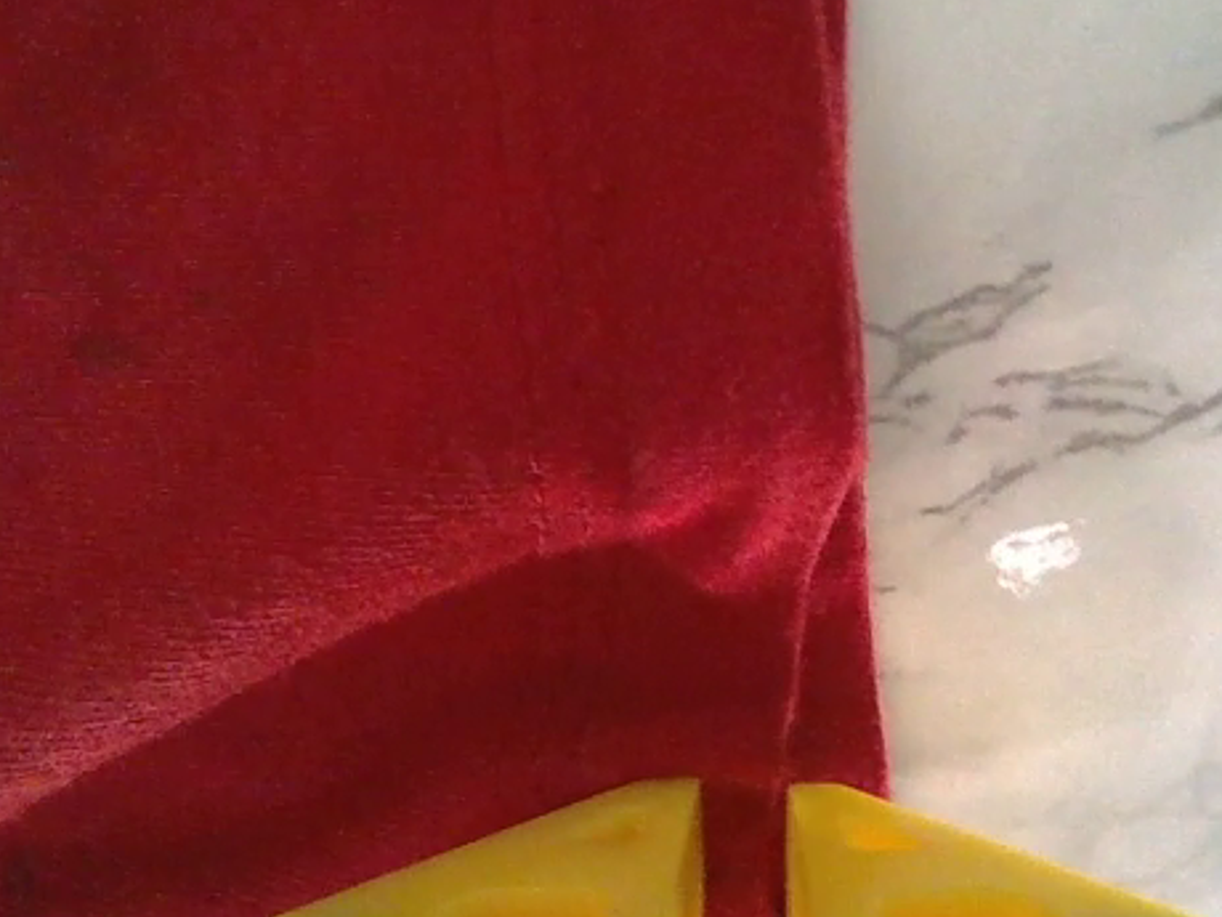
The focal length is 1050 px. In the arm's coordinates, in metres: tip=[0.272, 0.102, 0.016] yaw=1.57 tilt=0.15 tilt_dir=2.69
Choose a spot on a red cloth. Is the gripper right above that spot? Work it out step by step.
Red cloth: pixel (378, 426)
Going straight down, the gripper lands at: (746, 820)
Error right in the image ≈ -0.029 m
Error up in the image ≈ 0.038 m
Image right, in the arm's axes = (cos(yaw), sin(yaw)) = (cos(1.57), sin(1.57)) = (0.001, 1.000)
Image up, in the arm's axes = (-sin(yaw), cos(yaw)) = (-1.000, 0.001)
Move = error right * image right + error up * image up = -0.029 * (0.001, 1.000) + 0.038 * (-1.000, 0.001) = (-0.038, -0.029) m
Target = tip + move = (0.272, 0.102) + (-0.038, -0.029) = (0.234, 0.073) m
Distance to move = sqrt((-0.038)^2 + (-0.029)^2) = 0.048 m
Lined up (within 0.02 m)? 0.048 >= 0.02, so no
